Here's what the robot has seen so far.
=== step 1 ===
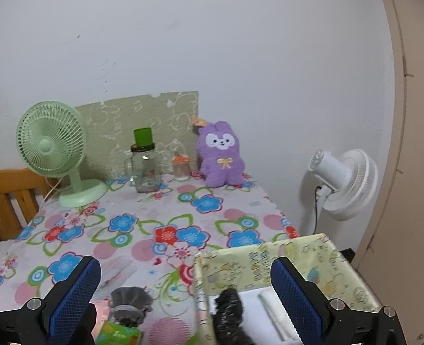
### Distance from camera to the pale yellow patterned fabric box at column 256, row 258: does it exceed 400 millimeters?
no

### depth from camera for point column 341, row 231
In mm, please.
1074 millimeters

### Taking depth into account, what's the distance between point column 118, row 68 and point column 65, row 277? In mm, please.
614 millimeters

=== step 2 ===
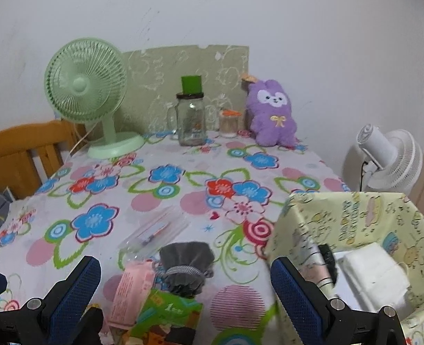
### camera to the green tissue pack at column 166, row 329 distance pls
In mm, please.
139 millimeters

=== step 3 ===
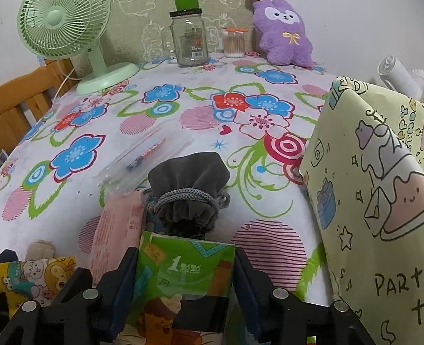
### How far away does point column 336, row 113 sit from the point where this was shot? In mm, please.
108 millimeters

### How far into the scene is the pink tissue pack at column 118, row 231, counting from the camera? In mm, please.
143 millimeters

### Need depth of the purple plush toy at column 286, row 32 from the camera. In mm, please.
402 millimeters

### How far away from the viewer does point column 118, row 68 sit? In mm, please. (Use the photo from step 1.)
590 millimeters

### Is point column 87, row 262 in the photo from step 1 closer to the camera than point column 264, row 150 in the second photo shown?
yes

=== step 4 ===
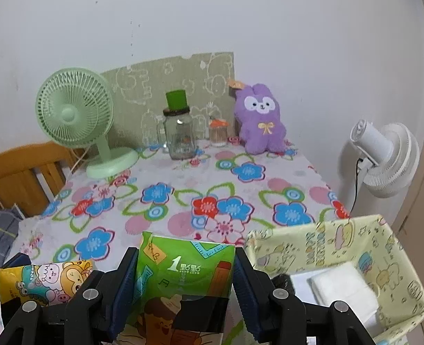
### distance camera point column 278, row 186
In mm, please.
451 millimeters

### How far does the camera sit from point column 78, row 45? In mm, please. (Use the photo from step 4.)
501 millimeters

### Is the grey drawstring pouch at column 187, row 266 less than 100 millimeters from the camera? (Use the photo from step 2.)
no

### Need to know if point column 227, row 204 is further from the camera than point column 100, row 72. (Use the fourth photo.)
no

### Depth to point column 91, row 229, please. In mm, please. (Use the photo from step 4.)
367 millimeters

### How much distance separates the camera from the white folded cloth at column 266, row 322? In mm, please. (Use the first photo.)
234 millimeters

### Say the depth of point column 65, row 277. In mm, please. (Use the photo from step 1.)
290 millimeters

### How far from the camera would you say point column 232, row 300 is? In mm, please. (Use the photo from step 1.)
226 millimeters

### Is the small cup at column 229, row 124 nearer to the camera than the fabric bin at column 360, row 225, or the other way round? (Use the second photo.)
the fabric bin

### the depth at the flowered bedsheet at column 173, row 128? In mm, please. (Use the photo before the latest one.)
255 millimeters

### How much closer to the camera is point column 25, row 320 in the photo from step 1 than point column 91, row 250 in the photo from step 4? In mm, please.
280 millimeters

